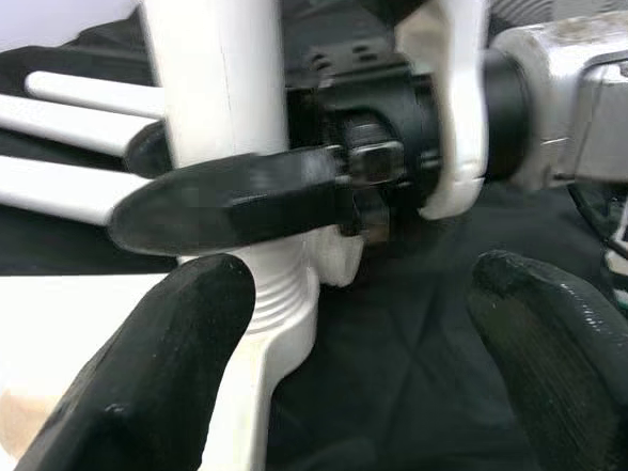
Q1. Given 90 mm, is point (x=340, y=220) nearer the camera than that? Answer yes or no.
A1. No.

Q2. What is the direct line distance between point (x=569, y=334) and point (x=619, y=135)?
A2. A string stretched from point (x=569, y=334) to point (x=619, y=135) would measure 106 mm.

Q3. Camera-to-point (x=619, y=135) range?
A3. Point (x=619, y=135) lies at roughly 138 mm from the camera.

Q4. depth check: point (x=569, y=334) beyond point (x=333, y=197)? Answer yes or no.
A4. No.

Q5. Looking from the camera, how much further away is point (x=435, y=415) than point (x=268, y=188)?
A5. The front-to-back separation from point (x=268, y=188) back to point (x=435, y=415) is 62 mm.

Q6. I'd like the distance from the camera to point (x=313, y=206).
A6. The distance between the lens and point (x=313, y=206) is 124 mm.

